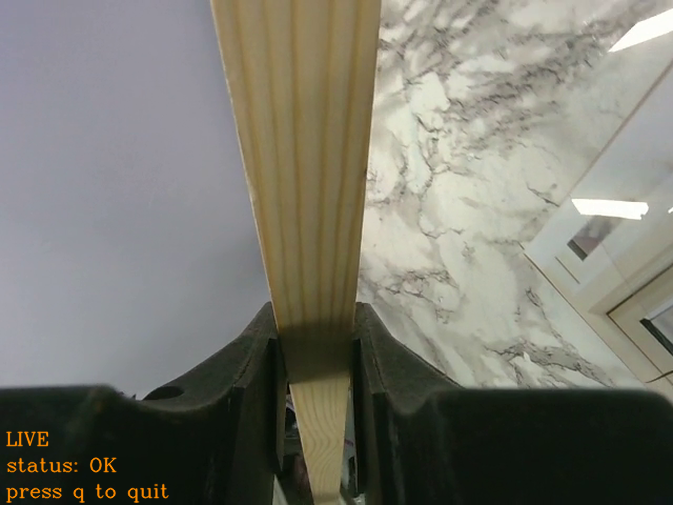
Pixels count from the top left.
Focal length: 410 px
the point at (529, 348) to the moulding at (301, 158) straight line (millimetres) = 268
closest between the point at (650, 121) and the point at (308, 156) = point at (308, 156)
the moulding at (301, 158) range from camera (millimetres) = 78
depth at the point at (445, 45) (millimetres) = 268
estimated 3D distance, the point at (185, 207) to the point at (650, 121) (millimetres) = 765
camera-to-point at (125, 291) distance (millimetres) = 791
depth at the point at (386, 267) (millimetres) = 448
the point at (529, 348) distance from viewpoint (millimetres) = 289
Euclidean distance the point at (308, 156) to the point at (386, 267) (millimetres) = 376
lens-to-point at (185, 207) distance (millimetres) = 803
